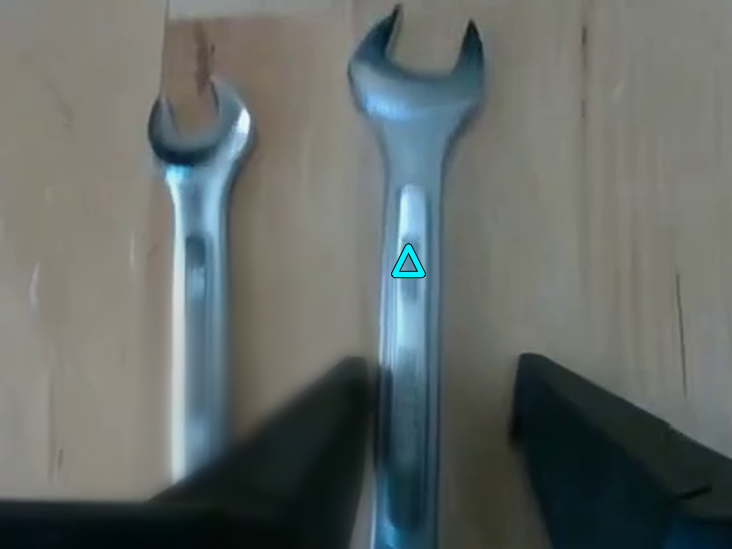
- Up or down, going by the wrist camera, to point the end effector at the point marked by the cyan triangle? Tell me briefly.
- Up, in the image.
